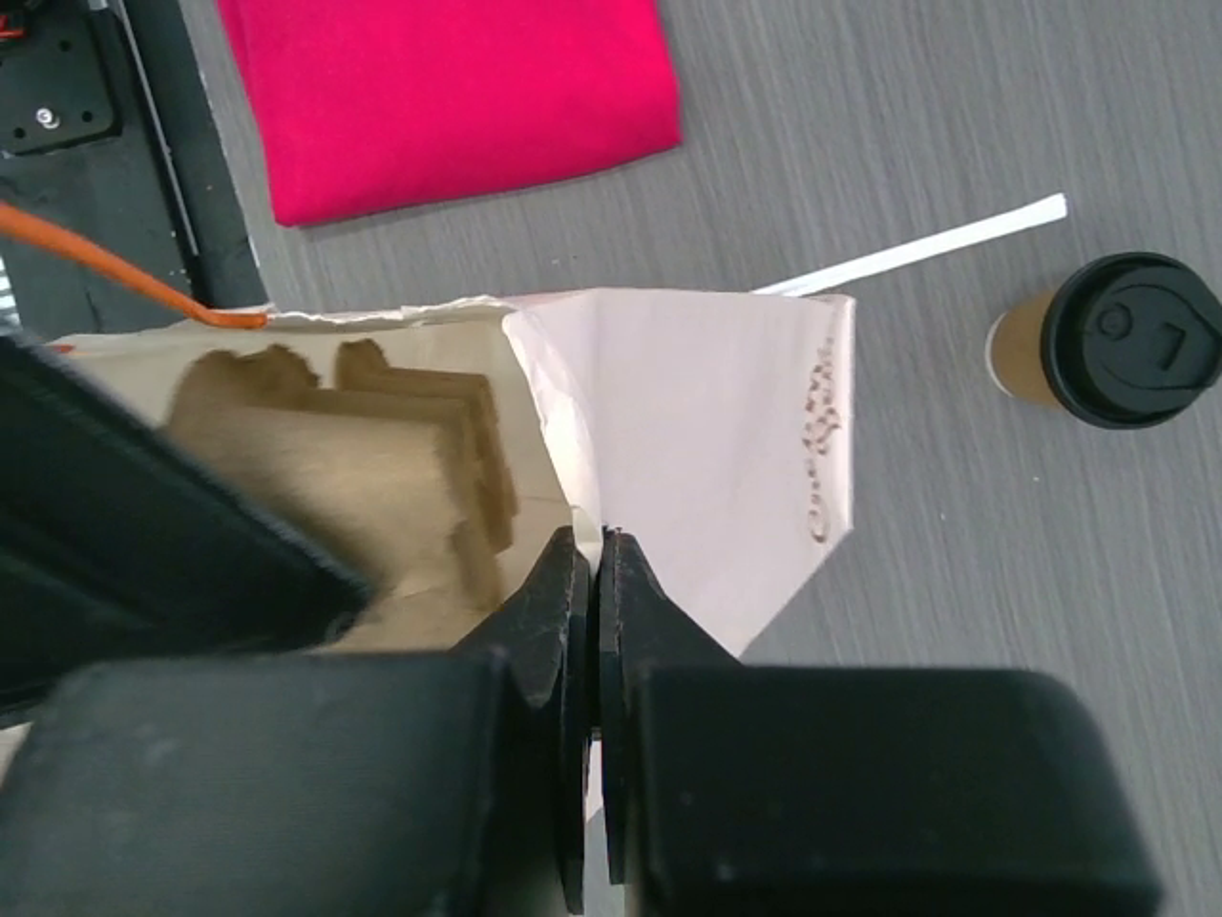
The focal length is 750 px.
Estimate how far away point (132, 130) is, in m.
0.44
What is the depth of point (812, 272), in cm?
45.7
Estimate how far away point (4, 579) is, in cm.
10.6
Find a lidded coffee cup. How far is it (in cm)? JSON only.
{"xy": [1108, 344], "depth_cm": 36.3}
